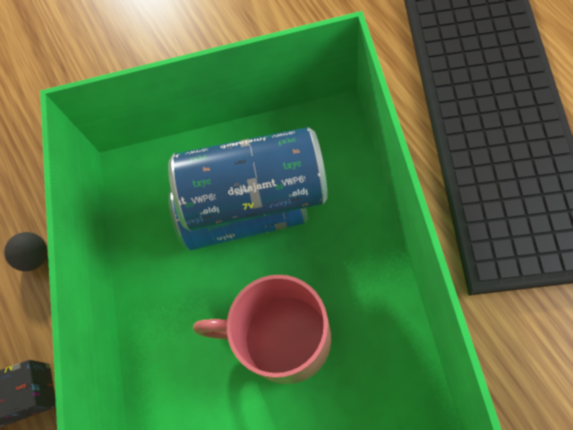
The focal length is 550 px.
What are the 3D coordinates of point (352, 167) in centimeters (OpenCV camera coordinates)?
(6.8, -4.8, 57.0)

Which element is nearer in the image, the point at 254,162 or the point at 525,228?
the point at 254,162

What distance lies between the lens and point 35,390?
493 mm

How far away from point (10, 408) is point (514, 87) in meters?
0.57

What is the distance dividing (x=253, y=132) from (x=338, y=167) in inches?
4.00

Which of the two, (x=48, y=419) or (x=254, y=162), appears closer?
(x=254, y=162)

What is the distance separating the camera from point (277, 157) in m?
0.44

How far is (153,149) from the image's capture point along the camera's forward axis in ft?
1.98

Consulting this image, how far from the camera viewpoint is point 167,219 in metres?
0.57

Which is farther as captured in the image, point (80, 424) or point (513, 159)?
point (513, 159)

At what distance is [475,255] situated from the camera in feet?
1.67

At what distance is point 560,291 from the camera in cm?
50.7

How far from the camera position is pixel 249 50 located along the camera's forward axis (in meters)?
0.51

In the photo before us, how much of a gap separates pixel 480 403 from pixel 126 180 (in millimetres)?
407

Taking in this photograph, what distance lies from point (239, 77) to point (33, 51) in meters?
0.30

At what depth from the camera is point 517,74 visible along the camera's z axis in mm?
573

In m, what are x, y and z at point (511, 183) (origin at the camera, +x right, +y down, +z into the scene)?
(0.216, -0.030, 0.531)
